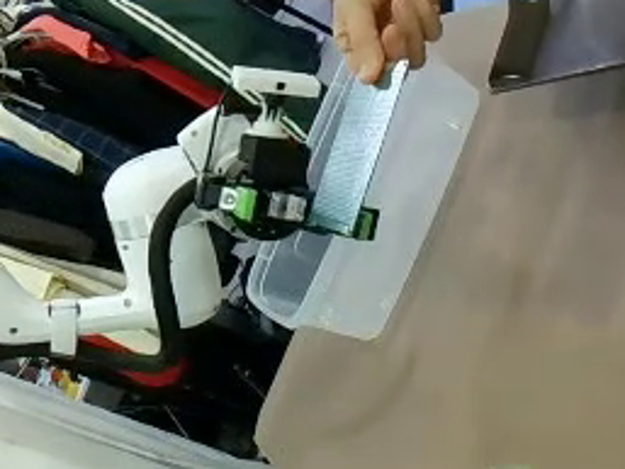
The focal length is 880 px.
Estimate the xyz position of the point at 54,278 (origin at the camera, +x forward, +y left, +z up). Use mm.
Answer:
(1967, 592, -101)

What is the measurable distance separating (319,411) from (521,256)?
1.070ft

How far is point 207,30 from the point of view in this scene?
2.144 metres

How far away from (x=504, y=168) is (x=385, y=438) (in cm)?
27.8

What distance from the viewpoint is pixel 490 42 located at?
0.956 metres

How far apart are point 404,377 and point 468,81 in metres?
0.347

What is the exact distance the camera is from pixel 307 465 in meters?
0.925

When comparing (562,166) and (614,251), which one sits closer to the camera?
(614,251)

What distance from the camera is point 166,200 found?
84.2cm

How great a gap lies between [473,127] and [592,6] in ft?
0.693

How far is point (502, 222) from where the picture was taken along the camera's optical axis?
793mm

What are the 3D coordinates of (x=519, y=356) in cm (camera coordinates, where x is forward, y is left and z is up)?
(68.5, -16.6, -9.6)

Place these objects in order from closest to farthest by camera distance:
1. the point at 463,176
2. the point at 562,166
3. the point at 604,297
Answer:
1. the point at 604,297
2. the point at 562,166
3. the point at 463,176

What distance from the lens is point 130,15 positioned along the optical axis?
2.006m

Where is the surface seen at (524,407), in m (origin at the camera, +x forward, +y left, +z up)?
(0.653, -0.163, -0.131)

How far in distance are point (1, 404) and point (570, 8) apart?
4.973ft

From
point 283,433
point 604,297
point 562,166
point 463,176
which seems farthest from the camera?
point 283,433

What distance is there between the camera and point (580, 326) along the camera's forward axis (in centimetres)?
63.5

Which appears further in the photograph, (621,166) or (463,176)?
(463,176)

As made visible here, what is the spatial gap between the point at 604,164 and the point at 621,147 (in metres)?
0.021

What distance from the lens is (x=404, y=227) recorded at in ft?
2.932

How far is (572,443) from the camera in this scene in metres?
0.589
